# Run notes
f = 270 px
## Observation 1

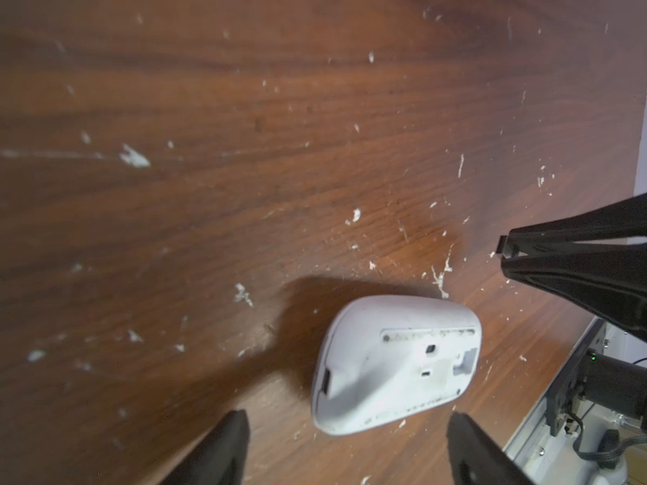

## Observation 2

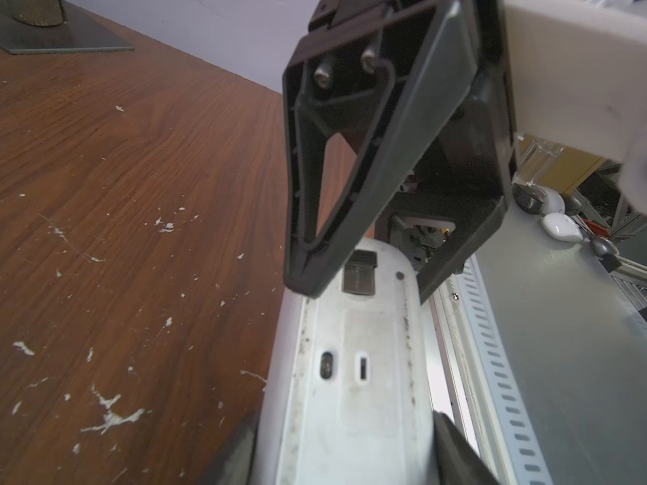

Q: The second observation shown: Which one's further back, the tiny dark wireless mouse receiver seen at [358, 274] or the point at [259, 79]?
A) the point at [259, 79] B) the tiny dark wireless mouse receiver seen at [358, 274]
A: A
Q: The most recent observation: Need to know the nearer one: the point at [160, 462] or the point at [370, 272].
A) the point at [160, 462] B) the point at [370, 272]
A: B
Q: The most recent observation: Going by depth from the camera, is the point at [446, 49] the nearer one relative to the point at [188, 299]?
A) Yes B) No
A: A
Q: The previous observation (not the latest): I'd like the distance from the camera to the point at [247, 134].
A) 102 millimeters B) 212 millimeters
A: A
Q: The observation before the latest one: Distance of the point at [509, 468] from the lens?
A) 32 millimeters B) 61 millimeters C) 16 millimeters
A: B
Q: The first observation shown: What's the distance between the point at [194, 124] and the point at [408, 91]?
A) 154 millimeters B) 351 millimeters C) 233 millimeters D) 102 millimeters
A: D
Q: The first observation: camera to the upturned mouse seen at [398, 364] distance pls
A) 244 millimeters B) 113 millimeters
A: B
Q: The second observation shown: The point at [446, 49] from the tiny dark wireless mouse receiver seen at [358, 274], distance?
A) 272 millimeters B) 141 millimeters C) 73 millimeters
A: C
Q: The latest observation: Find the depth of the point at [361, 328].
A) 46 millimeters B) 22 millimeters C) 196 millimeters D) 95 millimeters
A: D
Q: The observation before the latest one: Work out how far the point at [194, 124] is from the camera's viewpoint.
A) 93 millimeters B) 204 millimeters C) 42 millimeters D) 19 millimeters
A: A
